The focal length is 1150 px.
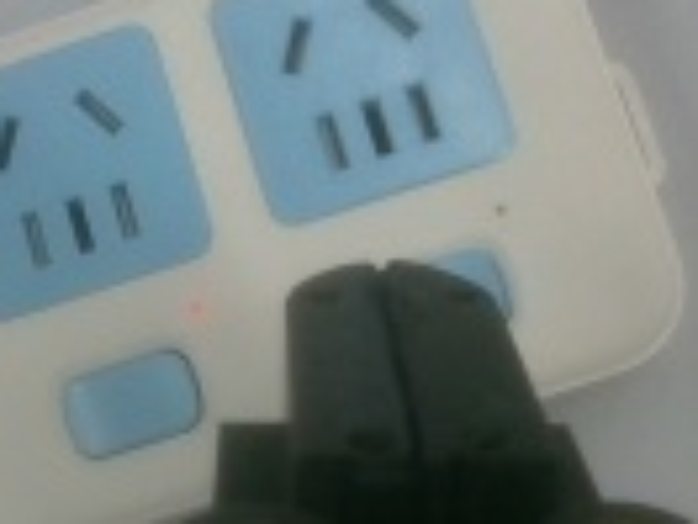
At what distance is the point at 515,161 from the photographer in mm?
154

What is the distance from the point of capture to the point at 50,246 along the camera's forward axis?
153 mm

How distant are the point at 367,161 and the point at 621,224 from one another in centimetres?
3.4

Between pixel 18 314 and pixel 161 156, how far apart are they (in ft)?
0.09

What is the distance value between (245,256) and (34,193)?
0.099ft

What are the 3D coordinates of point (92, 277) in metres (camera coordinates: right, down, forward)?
(-0.034, 0.002, 0.152)

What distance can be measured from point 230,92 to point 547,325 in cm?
5.2

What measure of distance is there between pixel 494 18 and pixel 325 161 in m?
0.03

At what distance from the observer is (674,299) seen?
0.15 metres

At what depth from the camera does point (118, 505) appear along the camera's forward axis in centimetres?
14.9

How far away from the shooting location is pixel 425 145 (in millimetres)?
154

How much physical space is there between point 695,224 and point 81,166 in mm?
94

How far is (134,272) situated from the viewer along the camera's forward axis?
0.15 metres

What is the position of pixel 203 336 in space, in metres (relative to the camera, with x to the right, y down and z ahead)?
(-0.019, 0.010, 0.151)

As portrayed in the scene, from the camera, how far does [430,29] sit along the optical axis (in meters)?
0.16

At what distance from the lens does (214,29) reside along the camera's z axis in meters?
0.16

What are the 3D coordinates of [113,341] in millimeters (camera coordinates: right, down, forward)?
(-31, 11, 151)

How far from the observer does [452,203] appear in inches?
6.02
